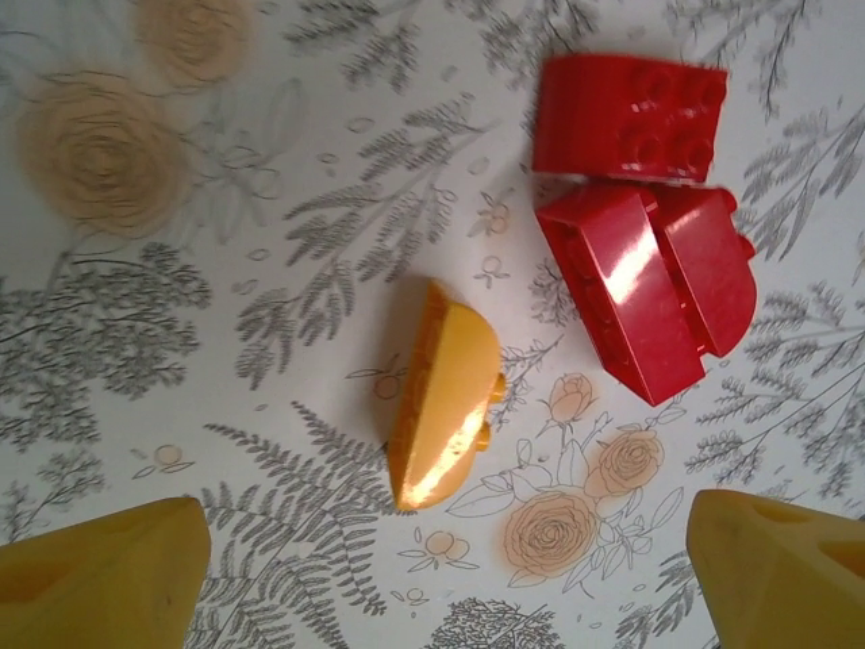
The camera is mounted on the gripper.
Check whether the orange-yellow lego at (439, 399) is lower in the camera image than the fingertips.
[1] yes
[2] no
2
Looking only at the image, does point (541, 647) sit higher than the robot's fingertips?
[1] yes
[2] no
2
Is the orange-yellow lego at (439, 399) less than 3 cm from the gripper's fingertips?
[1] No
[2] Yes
1
